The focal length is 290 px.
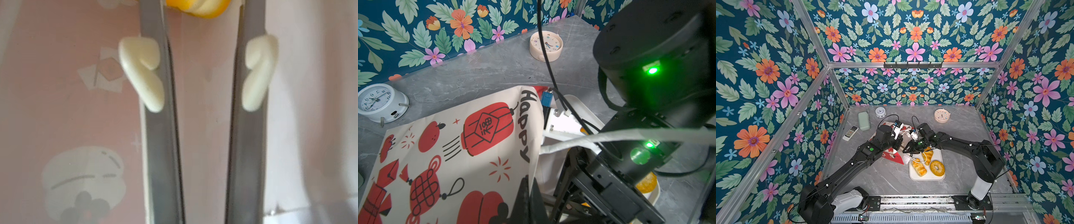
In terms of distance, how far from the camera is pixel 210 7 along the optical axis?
0.571ft

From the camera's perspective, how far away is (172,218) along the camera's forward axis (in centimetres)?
8.2

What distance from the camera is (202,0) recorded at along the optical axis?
17.0cm

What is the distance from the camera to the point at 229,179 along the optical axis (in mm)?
83

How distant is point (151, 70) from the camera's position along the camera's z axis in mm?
87
